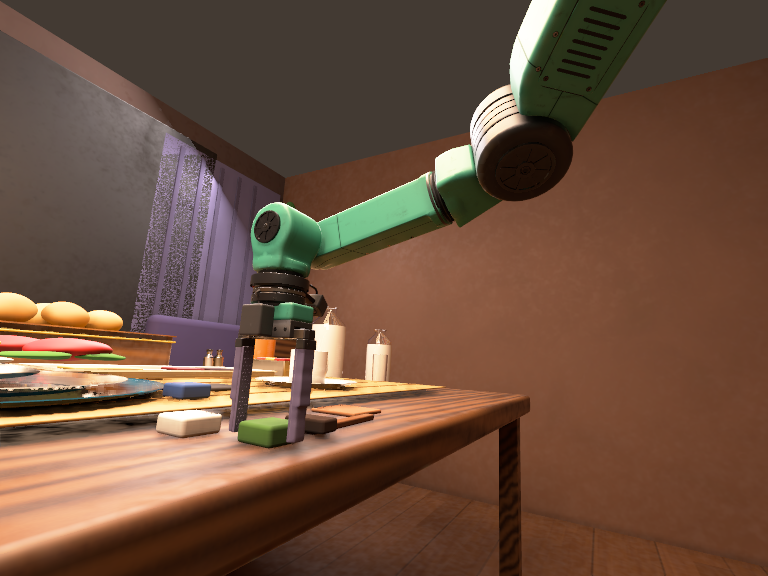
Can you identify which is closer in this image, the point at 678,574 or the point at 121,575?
the point at 121,575

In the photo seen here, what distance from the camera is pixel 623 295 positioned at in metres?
2.317

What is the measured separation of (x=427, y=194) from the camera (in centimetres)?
43.7

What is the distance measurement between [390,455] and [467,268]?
2.428 m

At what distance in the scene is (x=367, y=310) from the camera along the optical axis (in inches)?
125.74

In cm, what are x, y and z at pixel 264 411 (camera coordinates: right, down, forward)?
(-21.8, 22.6, 69.6)

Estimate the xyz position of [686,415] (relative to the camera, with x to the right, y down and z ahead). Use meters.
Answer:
(1.641, 0.692, 2.067)

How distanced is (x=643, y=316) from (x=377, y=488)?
7.684 ft

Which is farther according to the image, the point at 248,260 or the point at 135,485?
the point at 248,260

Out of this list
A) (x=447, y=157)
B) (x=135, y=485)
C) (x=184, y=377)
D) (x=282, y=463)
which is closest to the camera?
(x=135, y=485)

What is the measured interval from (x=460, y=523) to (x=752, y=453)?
1519mm

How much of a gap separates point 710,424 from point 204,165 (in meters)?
3.762

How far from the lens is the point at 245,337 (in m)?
0.456

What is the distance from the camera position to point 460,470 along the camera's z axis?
8.475ft

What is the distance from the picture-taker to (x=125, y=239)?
254.8 centimetres

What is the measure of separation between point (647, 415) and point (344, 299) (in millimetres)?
2266

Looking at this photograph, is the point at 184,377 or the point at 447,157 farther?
the point at 184,377

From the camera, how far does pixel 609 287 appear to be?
92.98 inches

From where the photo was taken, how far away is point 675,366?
83.85 inches

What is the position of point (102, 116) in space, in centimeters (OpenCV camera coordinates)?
(-181.9, -110.8, 246.1)

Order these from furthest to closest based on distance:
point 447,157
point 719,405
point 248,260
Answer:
1. point 248,260
2. point 719,405
3. point 447,157

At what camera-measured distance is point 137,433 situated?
1.507ft

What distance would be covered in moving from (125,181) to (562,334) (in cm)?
305.9
